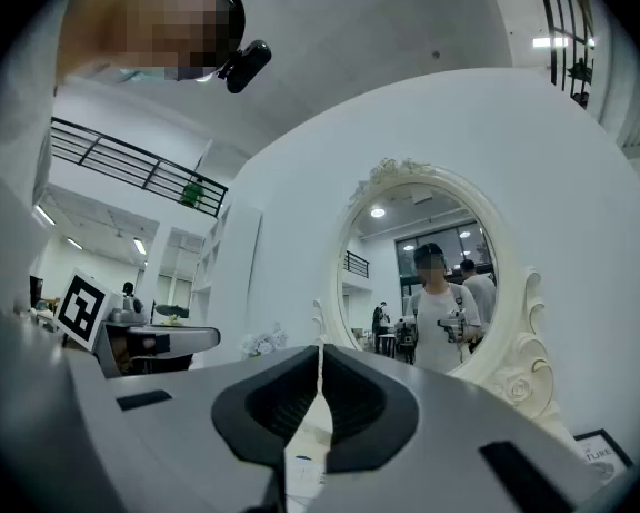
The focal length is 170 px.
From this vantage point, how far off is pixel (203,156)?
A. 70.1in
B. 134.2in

B.

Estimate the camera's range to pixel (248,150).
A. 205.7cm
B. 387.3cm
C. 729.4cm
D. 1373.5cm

B.

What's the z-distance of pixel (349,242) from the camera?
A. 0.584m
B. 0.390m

A.

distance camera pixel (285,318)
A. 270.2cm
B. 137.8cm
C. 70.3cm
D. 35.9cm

C.

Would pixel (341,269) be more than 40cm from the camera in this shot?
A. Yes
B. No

A.

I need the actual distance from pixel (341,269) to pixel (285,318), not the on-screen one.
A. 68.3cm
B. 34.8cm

B.

